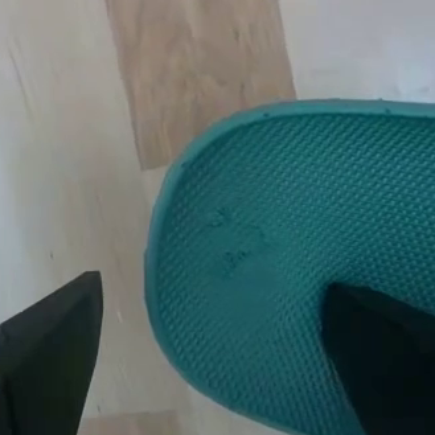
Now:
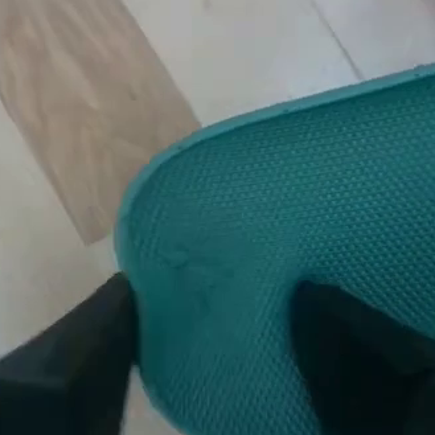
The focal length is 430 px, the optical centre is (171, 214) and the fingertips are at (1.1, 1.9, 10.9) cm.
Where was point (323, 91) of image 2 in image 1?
out of view
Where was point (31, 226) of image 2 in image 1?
[94, 134]
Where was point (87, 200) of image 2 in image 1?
[157, 126]
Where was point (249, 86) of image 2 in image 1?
[357, 70]
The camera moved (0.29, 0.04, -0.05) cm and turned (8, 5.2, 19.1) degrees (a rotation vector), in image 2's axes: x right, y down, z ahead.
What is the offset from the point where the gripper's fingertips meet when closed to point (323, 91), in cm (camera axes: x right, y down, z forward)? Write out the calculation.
In image 1: out of view, so can't triangulate
Estimated depth: about 9.0 cm
Right of the camera = (x - centre x) * depth / focal length = (323 - 171) * 9.0 / 430 = 3.2 cm
Down from the camera = (y - centre y) * depth / focal length = (91 - 214) * 9.0 / 430 = -2.6 cm
Offset = (right, down, depth) - fingertips = (3.2, -2.6, 9.0) - (1.1, 1.9, 10.9) = (2.1, -4.5, -1.9) cm
Between the fingers? no
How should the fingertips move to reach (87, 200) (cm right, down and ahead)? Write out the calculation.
In image 1: (157, 126)
Lens distortion: small
With the camera's turn undone = (157, 126) rotated by (-8, -5.2, -19.1) degrees = (101, 201)
Shift in x = 101 - 87 = 14 px
Pixels from centre = 101 - 171 = -70 px
Depth = (focal length * move right - pixels from centre * move ahead) / shift = (430 * 0.29 - (-70) * (-0.05)) / 14 = (124.7 - 3.5) / 14 = 121.2 / 14 = 8.7 cm
Right of the camera = (x - centre x) * depth / focal length = (87 - 171) * 8.7 / 430 = -1.7 cm
Down from the camera = (y - centre y) * depth / focal length = (200 - 214) * 8.7 / 430 = -0.3 cm
Offset = (right, down, depth) - fingertips = (-1.7, -0.3, 8.7) - (1.1, 1.9, 10.9) = (-2.8, -2.2, -2.2) cm
Between the fingers? no
